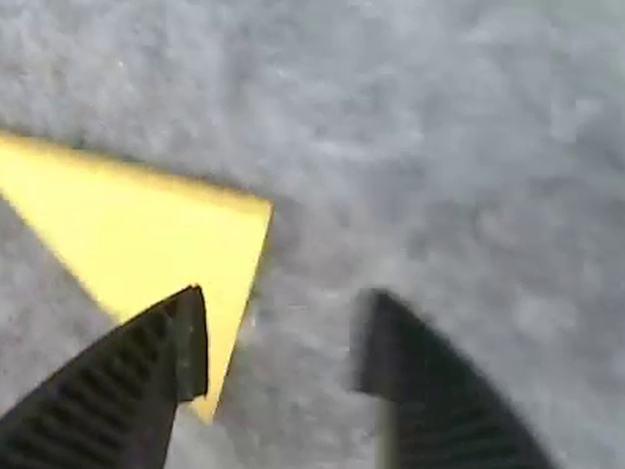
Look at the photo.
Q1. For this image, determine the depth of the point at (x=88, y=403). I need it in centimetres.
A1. Roughly 9.7 centimetres.

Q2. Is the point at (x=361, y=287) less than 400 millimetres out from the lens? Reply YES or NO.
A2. YES.

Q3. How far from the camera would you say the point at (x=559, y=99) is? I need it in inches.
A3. Roughly 6.4 inches.

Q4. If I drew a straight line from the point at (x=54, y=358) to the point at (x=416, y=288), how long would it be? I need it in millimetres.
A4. Roughly 102 millimetres.

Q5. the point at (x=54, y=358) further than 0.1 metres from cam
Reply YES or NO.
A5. YES.

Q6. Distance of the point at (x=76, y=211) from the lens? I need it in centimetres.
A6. Roughly 16.2 centimetres.

